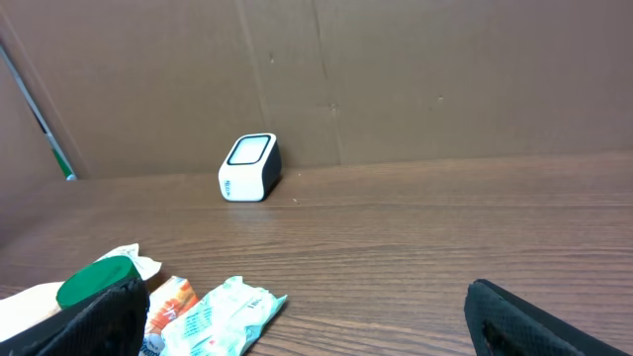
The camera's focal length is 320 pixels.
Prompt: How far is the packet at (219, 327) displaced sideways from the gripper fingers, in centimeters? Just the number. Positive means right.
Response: -9.0

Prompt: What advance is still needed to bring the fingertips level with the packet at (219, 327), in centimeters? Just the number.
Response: 14.1

